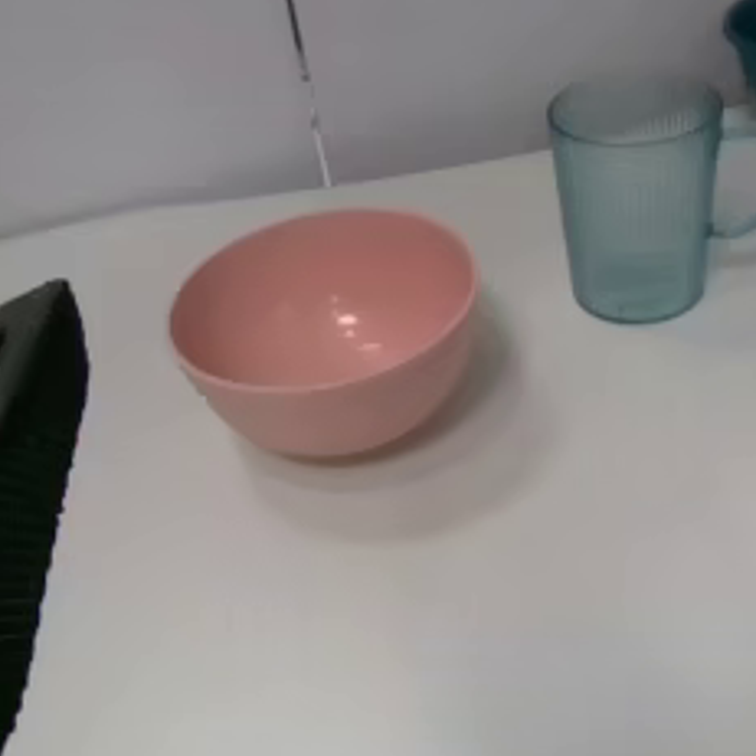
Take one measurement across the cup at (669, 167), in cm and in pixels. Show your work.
Physical size ≈ 11.8 cm
Opposite edges: (658, 78), (688, 305)
Apparent size = sqrt((688 - 658)^2 + (305 - 78)^2) = 229 px
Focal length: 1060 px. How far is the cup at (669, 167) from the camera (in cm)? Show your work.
Distance = focal length * physical size / apparent size = 1060 * 11.8 / 229 = 54.6 cm
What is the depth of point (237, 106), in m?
0.724
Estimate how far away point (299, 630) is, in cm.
43.0
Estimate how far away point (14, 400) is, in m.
0.096
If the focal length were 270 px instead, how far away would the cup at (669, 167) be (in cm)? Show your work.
Distance = focal length * physical size / apparent size = 270 * 11.8 / 229 = 13.9 cm
